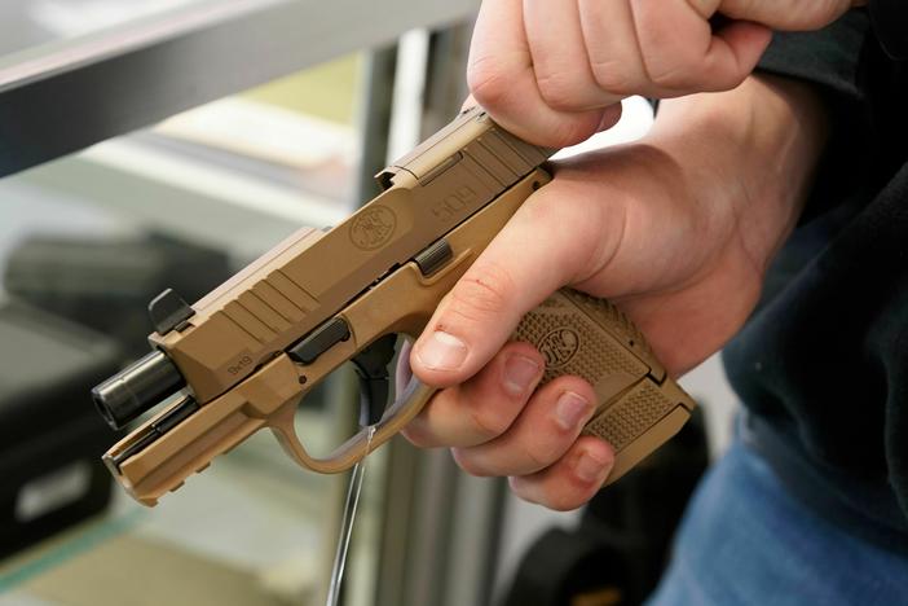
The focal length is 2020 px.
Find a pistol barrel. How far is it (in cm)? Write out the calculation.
Location: (137, 389)
Edge pixels: (100, 412), (175, 365)
Size in pixels = √((175 - 100)² + (412 - 365)²) = 89 px
Real size ≈ 2.3 cm
Distance = focal length · real size / size in pixels = 2020 · 2.3 / 89 = 52.2 cm
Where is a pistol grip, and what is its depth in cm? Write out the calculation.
Location: (609, 372)
Edge pixels: (550, 297), (664, 442)
Size in pixels = √((664 - 550)² + (442 - 297)²) = 184 px
Real size ≈ 5.7 cm
Distance = focal length · real size / size in pixels = 2020 · 5.7 / 184 = 62.6 cm
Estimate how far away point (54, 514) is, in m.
0.84
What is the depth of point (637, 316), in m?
0.64
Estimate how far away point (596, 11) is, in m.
0.55
